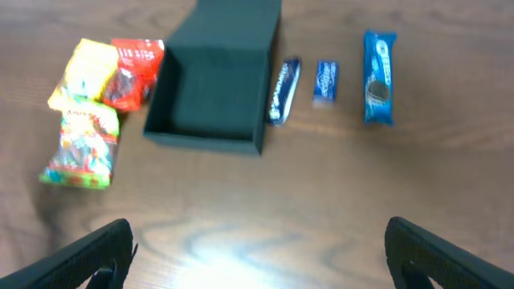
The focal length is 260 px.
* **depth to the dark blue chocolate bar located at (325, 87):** 48.3 centimeters
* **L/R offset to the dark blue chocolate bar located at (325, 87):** 12.9 centimeters right
